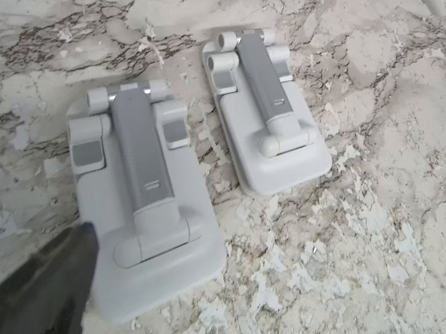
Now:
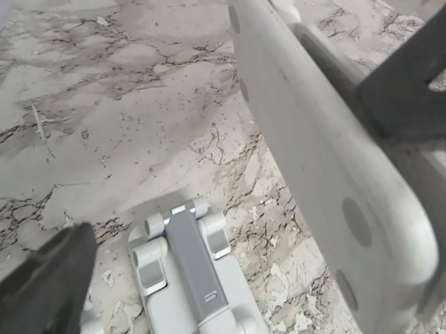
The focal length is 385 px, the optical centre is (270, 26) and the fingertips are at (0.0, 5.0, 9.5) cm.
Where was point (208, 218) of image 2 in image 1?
[274, 48]
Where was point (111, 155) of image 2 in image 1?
out of view
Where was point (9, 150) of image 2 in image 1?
out of view
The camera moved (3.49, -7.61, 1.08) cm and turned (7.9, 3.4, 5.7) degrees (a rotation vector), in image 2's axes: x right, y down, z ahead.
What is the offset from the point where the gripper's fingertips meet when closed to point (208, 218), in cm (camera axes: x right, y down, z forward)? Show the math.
In image 1: (274, 48)
Lens distortion: small, but non-square pixels can throw off triangulation
Depth: about 28.2 cm
Right of the camera: about -4.5 cm
Down from the camera: about 13.2 cm
Offset = (right, down, depth) - fingertips = (-4.5, 13.2, 28.2) - (0.0, 5.0, 9.5) = (-4.5, 8.2, 18.7) cm
Between the fingers? no
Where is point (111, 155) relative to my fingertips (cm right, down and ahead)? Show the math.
In image 1: out of view, so can't triangulate
Depth: about 30.0 cm
Right of the camera: about -12.5 cm
Down from the camera: about 9.5 cm
Offset = (right, down, depth) - fingertips = (-12.5, 9.5, 30.0) - (0.0, 5.0, 9.5) = (-12.5, 4.5, 20.5) cm
Between the fingers? no
